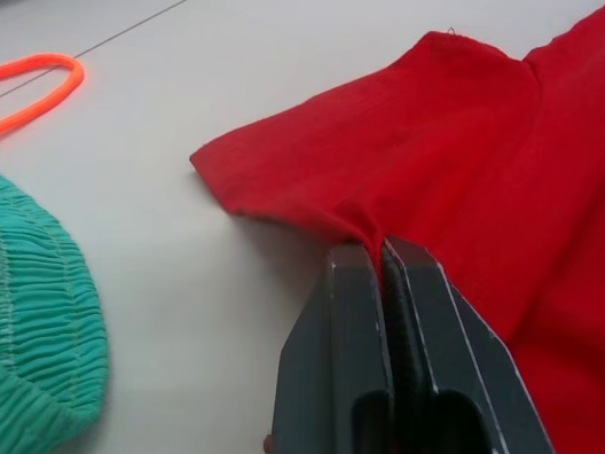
How far does the spot at pixel (30, 331) lie from the point of view of this shot?
112 millimeters
I'd like the distance from the camera to the spot at pixel (466, 258).
105 millimeters
The sleeve near (356, 170) is how far from the camera? Don't guess: give "NOT_FOUND" if it isn't shown.
131 millimeters
